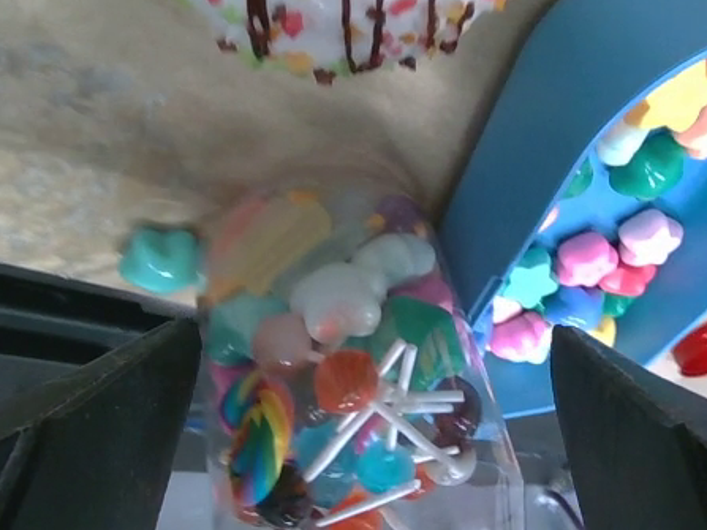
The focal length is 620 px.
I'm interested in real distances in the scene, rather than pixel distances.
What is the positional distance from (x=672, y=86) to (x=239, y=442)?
4.85 inches

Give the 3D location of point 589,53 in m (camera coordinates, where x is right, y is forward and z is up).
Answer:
(0.051, 0.127, 0.046)

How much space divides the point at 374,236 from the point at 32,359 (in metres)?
0.13

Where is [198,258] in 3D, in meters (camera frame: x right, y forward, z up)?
(-0.045, 0.185, 0.002)

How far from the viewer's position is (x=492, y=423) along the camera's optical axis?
14.2cm

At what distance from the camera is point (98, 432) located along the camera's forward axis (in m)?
0.10

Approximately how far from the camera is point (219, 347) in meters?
0.15

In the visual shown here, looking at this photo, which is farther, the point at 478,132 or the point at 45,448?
the point at 478,132

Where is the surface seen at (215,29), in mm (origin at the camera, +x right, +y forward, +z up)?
(-23, 105, 40)

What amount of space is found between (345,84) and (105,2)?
2.22 inches

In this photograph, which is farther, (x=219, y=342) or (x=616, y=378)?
(x=219, y=342)

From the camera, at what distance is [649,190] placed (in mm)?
189

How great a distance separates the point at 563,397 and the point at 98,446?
3.56 inches

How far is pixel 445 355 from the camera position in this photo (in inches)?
5.70

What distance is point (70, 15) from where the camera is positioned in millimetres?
126

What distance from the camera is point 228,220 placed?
0.18 meters

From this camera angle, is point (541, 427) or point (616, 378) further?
point (541, 427)

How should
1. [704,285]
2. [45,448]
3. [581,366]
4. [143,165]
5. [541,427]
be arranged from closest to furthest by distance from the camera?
[45,448]
[581,366]
[143,165]
[704,285]
[541,427]

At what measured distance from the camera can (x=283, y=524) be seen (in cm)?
12.7

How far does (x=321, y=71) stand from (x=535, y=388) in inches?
7.74

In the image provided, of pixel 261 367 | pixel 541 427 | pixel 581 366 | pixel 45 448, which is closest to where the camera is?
pixel 45 448

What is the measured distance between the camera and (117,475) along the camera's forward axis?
11.0 cm

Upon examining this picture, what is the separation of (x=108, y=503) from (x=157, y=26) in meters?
0.09
